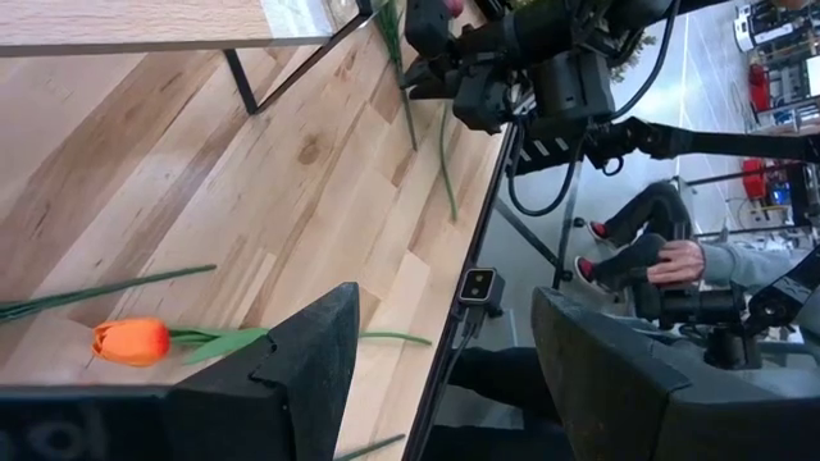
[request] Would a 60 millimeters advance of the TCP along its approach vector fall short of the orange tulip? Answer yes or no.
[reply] Yes.
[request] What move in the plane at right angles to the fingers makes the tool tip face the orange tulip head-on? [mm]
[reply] Left by 200 millimeters and down by 107 millimeters.
